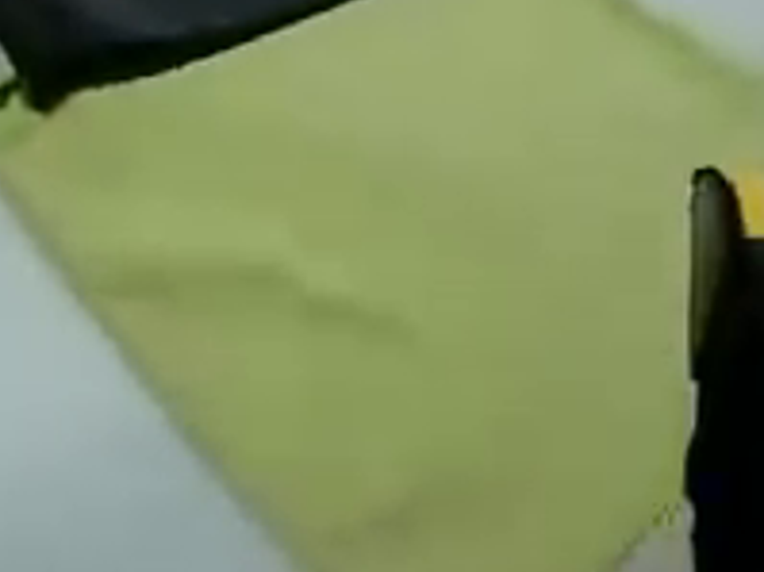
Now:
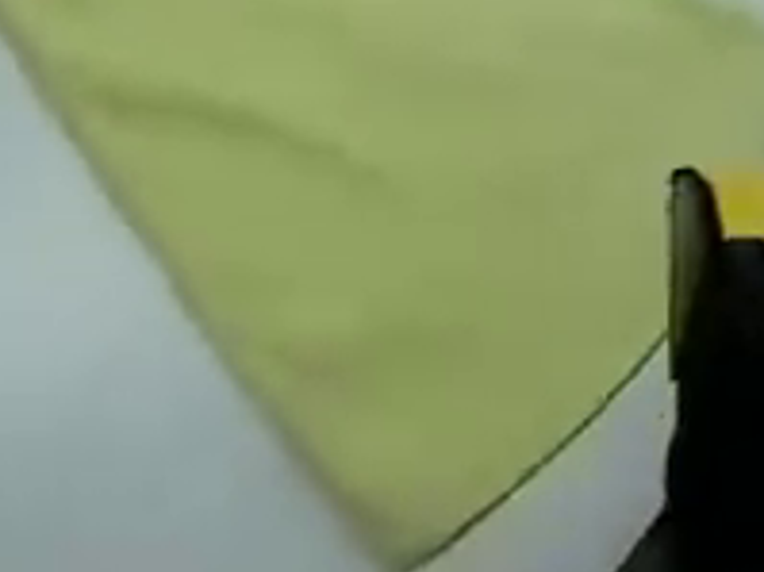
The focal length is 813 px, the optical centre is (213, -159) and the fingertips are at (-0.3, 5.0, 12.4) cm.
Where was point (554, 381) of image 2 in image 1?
[594, 508]
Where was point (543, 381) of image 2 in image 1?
[583, 515]
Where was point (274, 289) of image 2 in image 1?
[309, 462]
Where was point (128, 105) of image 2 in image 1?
[152, 287]
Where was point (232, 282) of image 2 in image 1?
[269, 458]
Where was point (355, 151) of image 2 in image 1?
[382, 305]
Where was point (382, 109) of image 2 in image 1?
[410, 256]
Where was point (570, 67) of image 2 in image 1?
[596, 177]
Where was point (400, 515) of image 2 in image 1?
out of view
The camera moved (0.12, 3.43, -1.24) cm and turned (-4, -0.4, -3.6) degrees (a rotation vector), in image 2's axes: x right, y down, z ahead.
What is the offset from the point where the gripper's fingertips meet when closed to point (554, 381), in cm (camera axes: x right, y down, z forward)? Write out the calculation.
In image 1: (594, 508)
Lens distortion: too large to triangulate
Depth ≈ 17.5 cm
Right of the camera ≈ 9.5 cm
Down from the camera ≈ 15.1 cm
From the fingertips = (right, down, depth) − fingertips = (9.5, 15.1, 17.5) − (-0.3, 5.0, 12.4) = (9.8, 10.1, 5.1) cm
Would closing now pinch that exact spot? no
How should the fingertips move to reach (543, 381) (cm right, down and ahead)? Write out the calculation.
In image 1: (583, 515)
Lens distortion: too large to triangulate
Depth ≈ 17.5 cm
Right of the camera ≈ 9.2 cm
Down from the camera ≈ 15.0 cm
From the fingertips = (right, down, depth) − fingertips = (9.2, 15.0, 17.5) − (-0.3, 5.0, 12.4) = (9.5, 10.0, 5.1) cm
Would closing now pinch that exact spot? no
